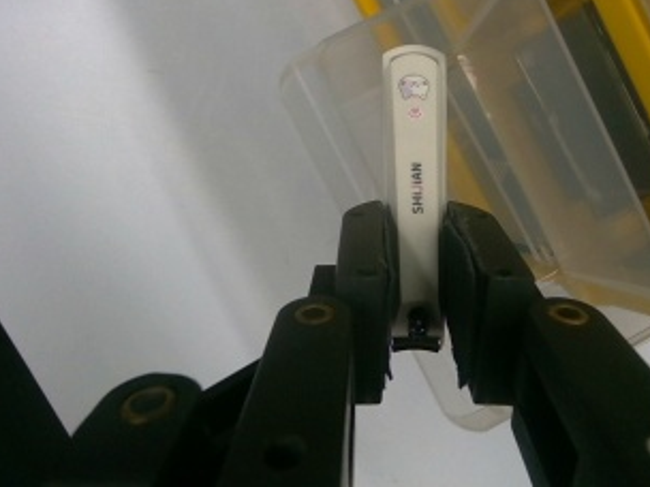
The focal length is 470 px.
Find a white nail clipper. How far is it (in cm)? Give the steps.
Location: (411, 63)
Endpoints: (414, 45), (414, 347)
Span in pixels = 347 - 45 = 302 px
True span ~ 6.3 cm
Distance from the camera = focal length * true span / span in pixels = 470 * 6.3 / 302 = 9.8 cm
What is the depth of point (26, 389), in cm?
33.6
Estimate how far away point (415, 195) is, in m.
0.098
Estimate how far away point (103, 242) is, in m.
0.306
